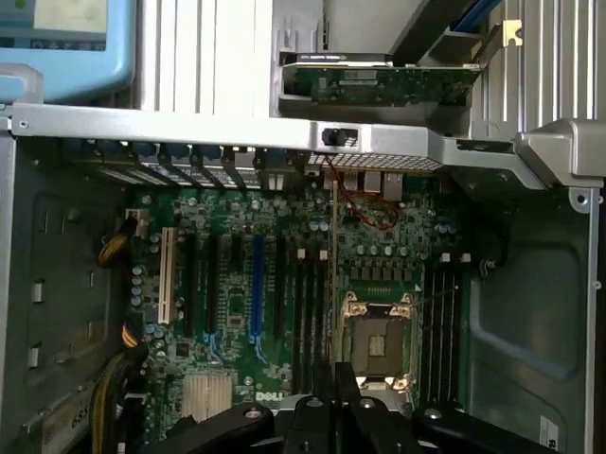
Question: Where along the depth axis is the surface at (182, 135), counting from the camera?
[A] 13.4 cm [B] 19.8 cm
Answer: [B]

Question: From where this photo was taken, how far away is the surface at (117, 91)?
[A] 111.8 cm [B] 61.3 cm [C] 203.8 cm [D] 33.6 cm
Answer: [D]

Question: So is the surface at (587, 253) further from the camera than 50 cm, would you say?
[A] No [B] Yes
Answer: [A]

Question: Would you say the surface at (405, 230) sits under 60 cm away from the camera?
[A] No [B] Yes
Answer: [B]

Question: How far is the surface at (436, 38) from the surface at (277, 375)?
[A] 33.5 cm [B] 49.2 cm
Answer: [A]

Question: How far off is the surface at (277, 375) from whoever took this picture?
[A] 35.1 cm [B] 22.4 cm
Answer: [A]

